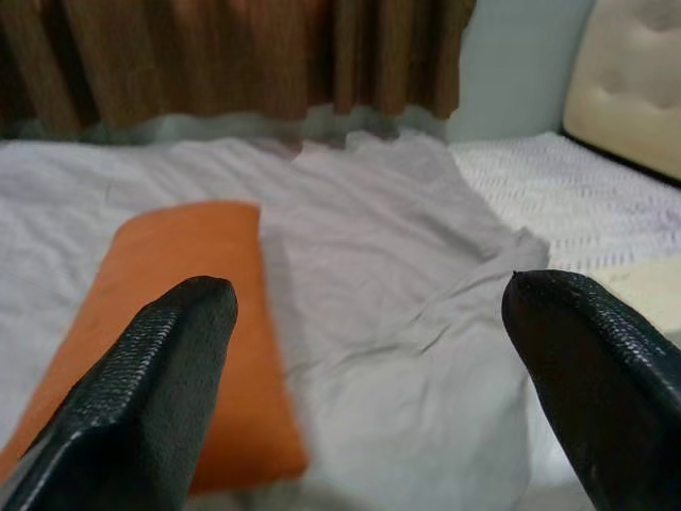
How far is the spot at pixel <428, 203> from where the picture was taken in cm? Return JSON.
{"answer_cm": 82.8}
What is the distance between the camera and the spot at pixel <138, 29> in cm? Return JSON.
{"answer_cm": 95.4}
How much distance separates the camera from the spot at pixel <412, 40> in cm? Return JSON.
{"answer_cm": 100.0}
Depth to the spot at pixel <455, 361>, please. Report lengths in cm. Return JSON.
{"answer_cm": 44.3}
How far is the spot at pixel <444, 216> from where the picture was taken in cm? Return JSON.
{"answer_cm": 77.0}
Find the depth of the spot at pixel <18, 229>. Report lengths in cm. Return JSON.
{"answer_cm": 73.0}
Estimate depth: the spot at pixel <498, 251>. Report lengths in cm. Return JSON.
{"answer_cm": 65.1}
